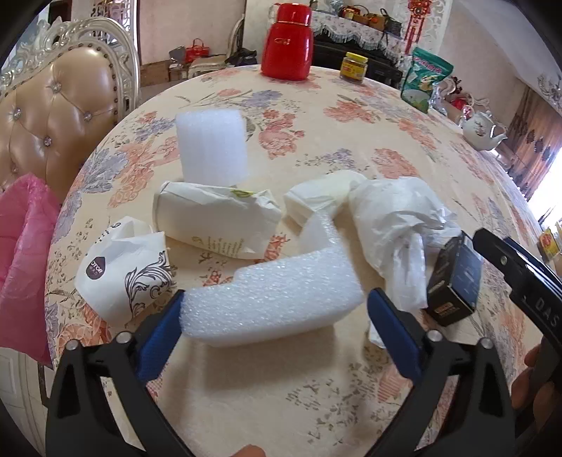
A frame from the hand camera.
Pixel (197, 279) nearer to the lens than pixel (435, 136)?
yes

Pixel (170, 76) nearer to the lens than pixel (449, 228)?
no

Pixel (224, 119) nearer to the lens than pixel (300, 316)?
no

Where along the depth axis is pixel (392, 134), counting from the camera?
approximately 14.0 inches

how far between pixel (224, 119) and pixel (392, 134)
approximately 14.0 inches

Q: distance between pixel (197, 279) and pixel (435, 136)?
approximately 24.4 inches

